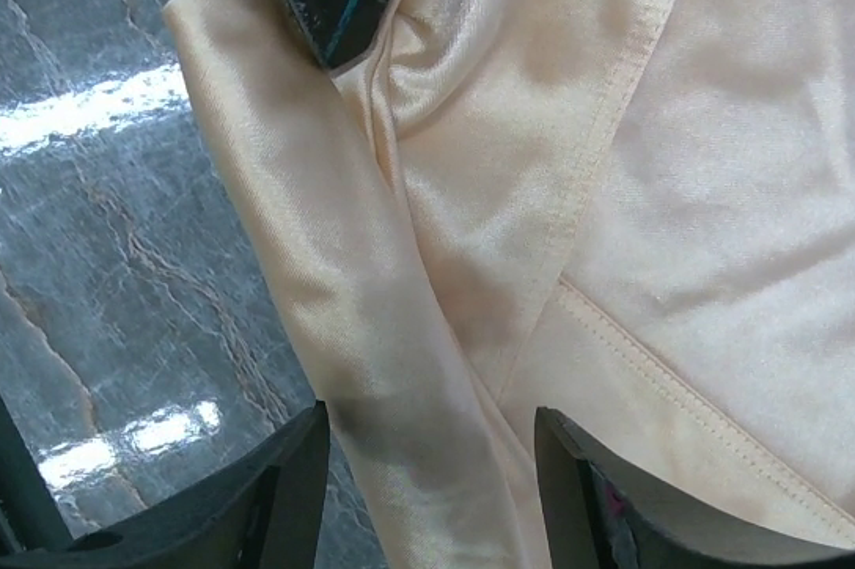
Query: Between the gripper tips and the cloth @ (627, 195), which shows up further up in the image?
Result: the cloth @ (627, 195)
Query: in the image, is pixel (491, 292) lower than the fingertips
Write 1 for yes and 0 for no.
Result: 0
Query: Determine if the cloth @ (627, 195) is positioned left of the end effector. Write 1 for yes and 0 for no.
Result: 0
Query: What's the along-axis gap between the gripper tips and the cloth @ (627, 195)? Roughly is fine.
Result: 7 centimetres
